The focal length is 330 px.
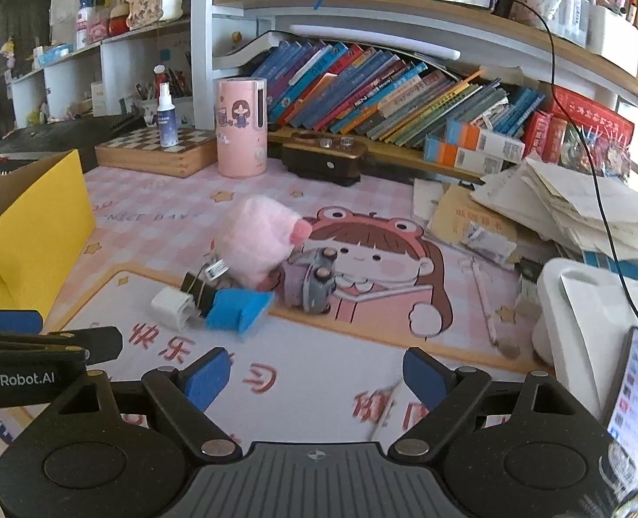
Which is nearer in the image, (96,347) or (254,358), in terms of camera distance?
(96,347)

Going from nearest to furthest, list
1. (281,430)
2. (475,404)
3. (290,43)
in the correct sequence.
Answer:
(475,404)
(281,430)
(290,43)

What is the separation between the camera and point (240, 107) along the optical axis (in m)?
0.46

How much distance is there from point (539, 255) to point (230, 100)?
508 mm

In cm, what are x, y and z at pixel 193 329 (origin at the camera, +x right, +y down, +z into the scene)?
(-10.8, 6.0, 26.5)

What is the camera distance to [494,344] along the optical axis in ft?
0.88

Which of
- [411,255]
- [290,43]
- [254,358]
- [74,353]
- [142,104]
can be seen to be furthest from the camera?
[142,104]

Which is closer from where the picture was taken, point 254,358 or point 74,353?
point 74,353

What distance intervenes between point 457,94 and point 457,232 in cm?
29.5

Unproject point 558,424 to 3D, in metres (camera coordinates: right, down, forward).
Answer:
(0.053, 0.035, 0.051)

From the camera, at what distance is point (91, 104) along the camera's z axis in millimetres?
851

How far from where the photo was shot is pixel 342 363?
250mm

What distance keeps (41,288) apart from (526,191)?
643 millimetres

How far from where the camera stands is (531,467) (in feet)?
0.13

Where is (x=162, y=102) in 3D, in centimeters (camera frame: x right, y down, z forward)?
(-26.9, -27.5, 48.0)

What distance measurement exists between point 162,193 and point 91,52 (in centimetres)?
93.9

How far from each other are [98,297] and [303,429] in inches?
9.59

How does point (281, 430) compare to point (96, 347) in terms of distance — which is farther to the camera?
point (281, 430)

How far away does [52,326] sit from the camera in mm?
243

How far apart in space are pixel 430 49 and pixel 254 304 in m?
0.52

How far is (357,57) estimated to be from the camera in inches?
21.29

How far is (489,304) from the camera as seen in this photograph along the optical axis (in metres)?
0.31

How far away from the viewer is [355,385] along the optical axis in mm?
233
